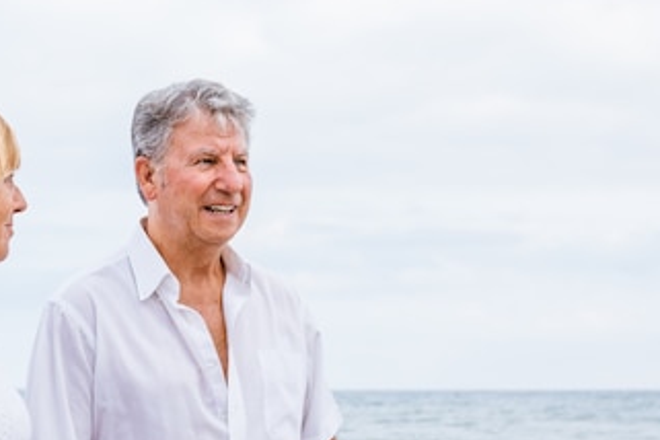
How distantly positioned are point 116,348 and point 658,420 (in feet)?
105

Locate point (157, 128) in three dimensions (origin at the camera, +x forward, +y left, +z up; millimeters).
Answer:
(3250, 355, 189)

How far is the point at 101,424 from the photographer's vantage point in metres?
3.15

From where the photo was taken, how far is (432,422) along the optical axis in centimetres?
3380

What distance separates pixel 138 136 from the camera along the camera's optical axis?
10.8 feet

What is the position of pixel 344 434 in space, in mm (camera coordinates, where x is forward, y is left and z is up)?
(28795, -259, -3900)

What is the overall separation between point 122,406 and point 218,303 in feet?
1.10

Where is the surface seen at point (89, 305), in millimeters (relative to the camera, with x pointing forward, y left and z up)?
(3192, 488, -173)

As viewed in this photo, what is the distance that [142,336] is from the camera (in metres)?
3.20

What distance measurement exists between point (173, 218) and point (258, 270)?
0.90 feet

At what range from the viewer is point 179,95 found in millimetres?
3242

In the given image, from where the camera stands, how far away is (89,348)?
316cm

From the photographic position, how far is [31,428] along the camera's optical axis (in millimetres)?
2868

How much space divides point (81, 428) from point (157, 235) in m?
0.45

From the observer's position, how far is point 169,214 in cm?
325

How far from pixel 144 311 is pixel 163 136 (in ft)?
1.18

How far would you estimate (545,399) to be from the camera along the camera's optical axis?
50.6m

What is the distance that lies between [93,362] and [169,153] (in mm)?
453
